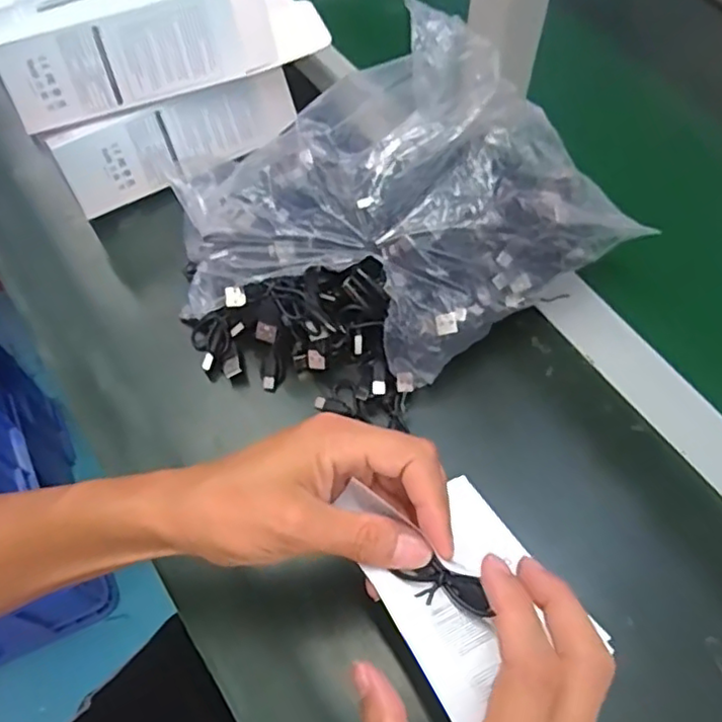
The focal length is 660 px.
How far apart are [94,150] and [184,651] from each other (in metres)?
0.41

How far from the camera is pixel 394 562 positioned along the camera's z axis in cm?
26.1

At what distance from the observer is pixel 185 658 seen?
1.746 ft

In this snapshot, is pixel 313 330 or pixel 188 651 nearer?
pixel 313 330

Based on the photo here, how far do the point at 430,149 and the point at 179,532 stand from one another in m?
0.24

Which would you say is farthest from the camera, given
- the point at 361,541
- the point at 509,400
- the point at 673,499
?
the point at 509,400

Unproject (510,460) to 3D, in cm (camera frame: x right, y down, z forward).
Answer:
(9.9, 6.7, 43.0)

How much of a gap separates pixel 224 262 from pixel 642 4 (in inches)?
17.95

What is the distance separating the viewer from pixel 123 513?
27.6 centimetres

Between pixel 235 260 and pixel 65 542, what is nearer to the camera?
pixel 65 542

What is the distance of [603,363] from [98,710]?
18.63 inches

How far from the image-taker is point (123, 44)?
18.57 inches

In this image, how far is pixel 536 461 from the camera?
42.6 centimetres

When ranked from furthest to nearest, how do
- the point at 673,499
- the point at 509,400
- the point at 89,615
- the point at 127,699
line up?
1. the point at 89,615
2. the point at 127,699
3. the point at 509,400
4. the point at 673,499

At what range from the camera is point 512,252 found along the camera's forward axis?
0.41 m

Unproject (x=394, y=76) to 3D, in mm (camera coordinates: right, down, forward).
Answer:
(19, -160, 402)

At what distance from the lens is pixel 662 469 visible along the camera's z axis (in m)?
0.40

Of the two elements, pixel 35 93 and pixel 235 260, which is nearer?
pixel 235 260

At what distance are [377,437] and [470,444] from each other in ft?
0.62

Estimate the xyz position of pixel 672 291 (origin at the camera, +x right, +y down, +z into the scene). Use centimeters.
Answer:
(36.2, -7.6, 79.2)

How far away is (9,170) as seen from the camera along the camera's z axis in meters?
0.59

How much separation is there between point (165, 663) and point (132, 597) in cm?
65.6

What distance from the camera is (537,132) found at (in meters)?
0.40
